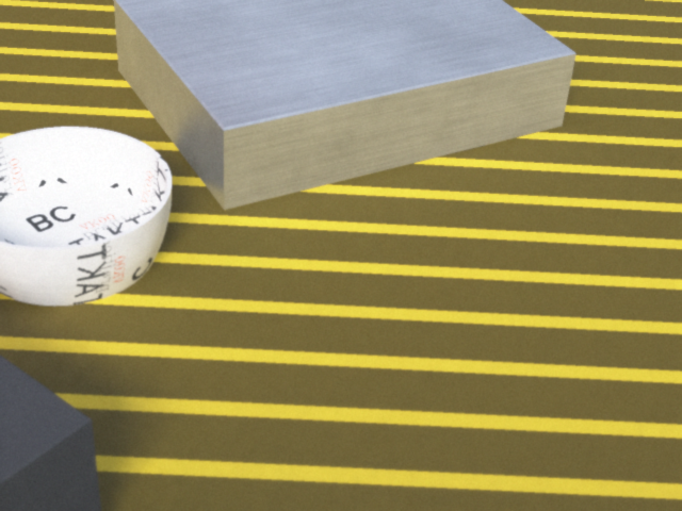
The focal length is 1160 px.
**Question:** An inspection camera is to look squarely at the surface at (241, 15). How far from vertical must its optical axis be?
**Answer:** 0°

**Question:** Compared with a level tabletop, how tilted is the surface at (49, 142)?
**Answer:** 85°

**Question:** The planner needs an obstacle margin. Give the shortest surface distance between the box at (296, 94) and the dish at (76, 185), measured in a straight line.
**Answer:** 0.022m

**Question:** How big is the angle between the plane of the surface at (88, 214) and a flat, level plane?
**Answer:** 0°

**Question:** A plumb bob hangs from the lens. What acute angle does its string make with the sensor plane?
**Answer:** 37°

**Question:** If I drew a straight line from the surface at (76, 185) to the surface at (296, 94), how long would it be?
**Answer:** 0.088m

